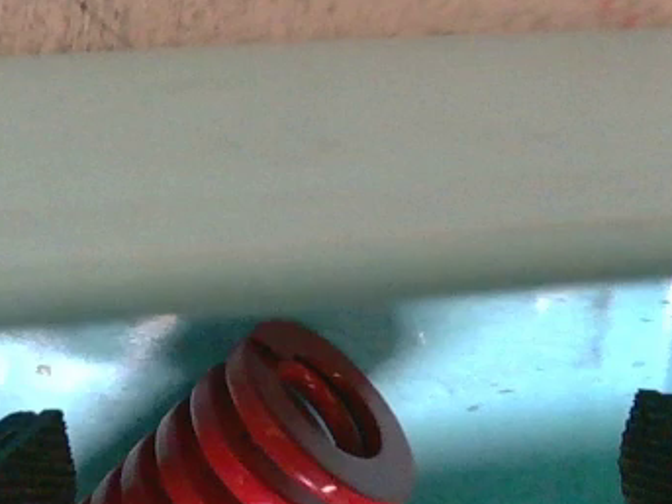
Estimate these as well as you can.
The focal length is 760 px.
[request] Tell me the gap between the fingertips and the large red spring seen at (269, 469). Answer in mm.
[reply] 9 mm from the fingertips.
